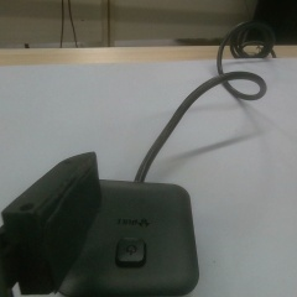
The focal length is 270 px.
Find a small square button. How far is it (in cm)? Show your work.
Location: (131, 252)
Edge pixels: (117, 252), (145, 252)
Span in pixels = 145 − 117 = 28 px
True span ≈ 1.2 cm
Depth = focal length × true span ÷ span in pixels = 270 × 1.2 ÷ 28 = 11.6 cm
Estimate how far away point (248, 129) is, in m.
0.309
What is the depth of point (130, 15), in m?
1.351
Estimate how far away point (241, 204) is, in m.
0.227
